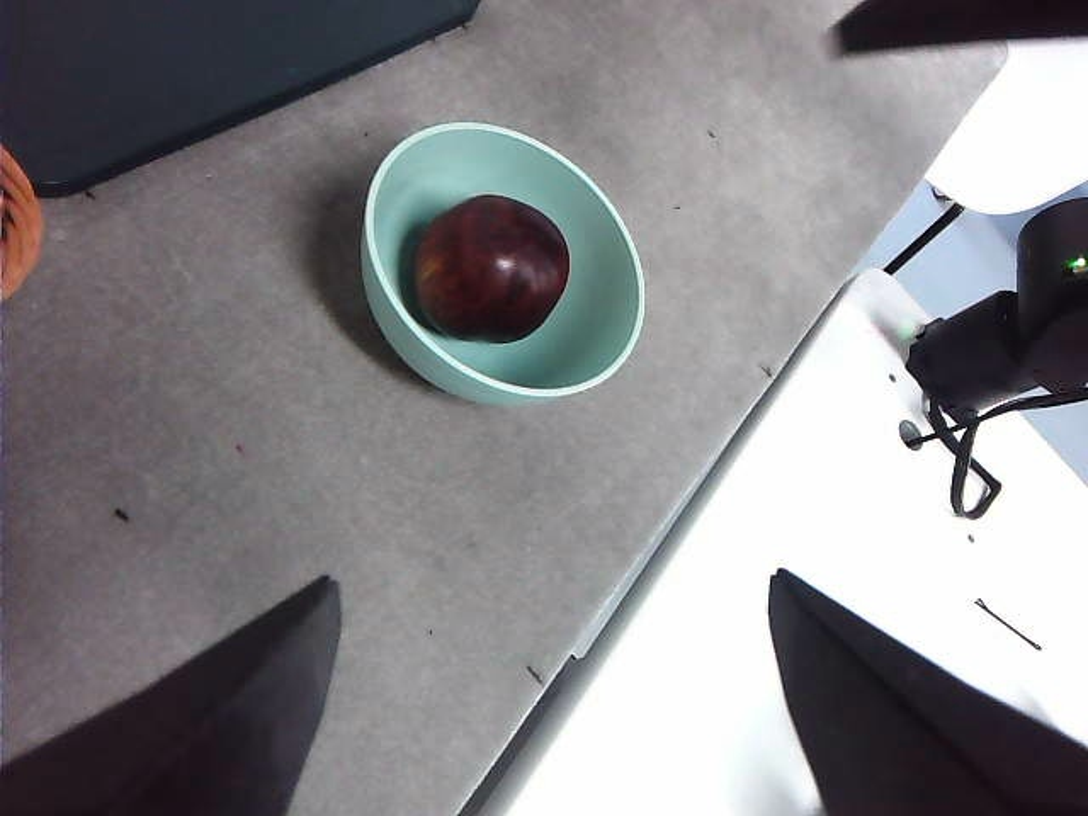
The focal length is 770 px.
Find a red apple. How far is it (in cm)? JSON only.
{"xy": [493, 255], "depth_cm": 29.3}
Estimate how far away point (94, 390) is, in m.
0.264
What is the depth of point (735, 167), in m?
0.483
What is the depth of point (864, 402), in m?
0.461
